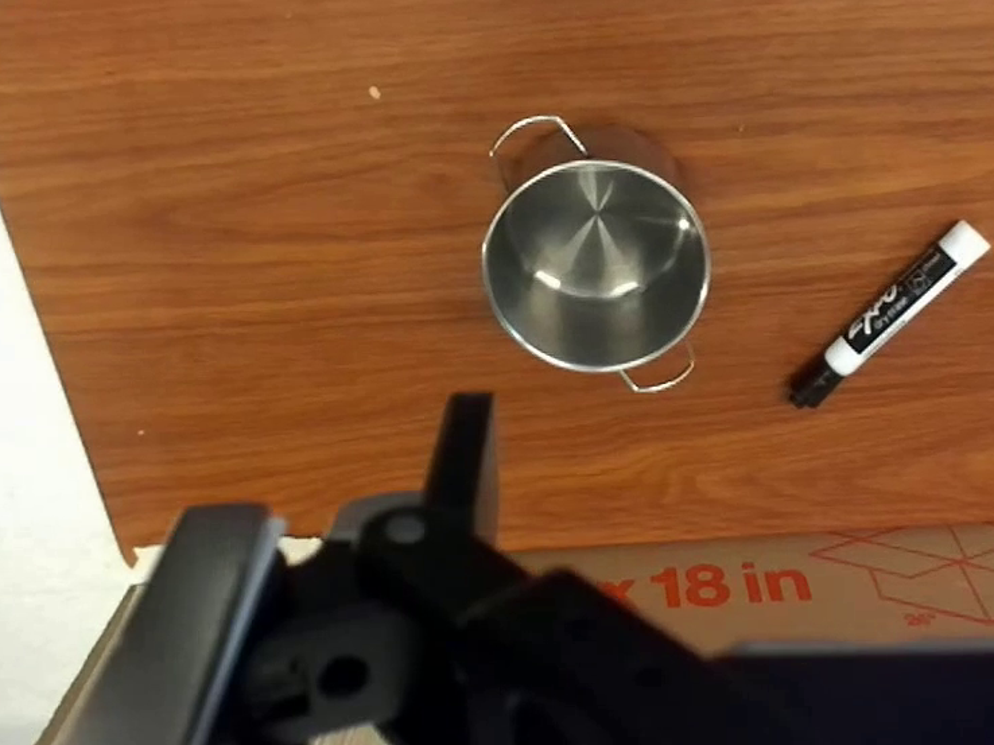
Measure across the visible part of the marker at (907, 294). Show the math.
Real size ≈ 12.5 cm
Edge pixels: (790, 402), (977, 231)
Size in the image = sqrt((977 - 790)^2 + (402 - 231)^2) = 253 px
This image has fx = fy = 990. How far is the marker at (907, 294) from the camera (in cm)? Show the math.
Distance = focal length * real size / size in the image = 990 * 12.5 / 253 = 48.9 cm
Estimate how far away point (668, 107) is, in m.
0.449
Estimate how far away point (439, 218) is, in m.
0.474
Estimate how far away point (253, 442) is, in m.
0.529
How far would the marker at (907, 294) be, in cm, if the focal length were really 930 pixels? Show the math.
Distance = focal length * real size / size in the image = 930 * 12.5 / 253 = 45.9 cm
